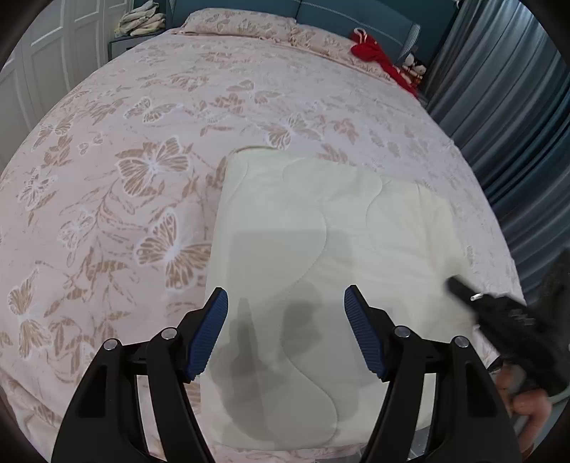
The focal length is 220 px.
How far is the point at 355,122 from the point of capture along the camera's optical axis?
1.813 ft

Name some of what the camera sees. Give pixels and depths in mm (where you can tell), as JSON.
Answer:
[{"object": "pink butterfly-print cover", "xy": [143, 125], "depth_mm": 340}, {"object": "red garment", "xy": [374, 53], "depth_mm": 996}, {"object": "cream quilted garment", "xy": [321, 221]}]

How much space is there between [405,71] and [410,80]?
0.11m

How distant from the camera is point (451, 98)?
3.887 ft

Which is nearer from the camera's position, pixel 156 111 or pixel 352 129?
pixel 156 111

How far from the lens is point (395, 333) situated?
71mm

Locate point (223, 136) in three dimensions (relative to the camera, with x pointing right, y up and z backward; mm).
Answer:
(-115, 178, -374)

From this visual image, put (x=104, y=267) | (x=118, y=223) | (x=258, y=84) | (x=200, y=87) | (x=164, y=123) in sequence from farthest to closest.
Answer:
(x=258, y=84) → (x=200, y=87) → (x=164, y=123) → (x=118, y=223) → (x=104, y=267)

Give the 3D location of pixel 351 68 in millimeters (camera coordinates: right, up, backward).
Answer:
(397, 972, -1005)

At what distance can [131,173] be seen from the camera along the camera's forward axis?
28.4cm

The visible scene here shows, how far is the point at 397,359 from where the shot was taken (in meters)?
0.06

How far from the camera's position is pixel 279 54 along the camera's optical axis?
77.4cm

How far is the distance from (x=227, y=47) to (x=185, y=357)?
1.11 m

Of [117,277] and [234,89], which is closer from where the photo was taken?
[117,277]

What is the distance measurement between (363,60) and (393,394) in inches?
62.82

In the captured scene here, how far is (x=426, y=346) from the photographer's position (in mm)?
61

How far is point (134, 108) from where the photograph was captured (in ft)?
1.18

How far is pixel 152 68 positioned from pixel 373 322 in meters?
0.86
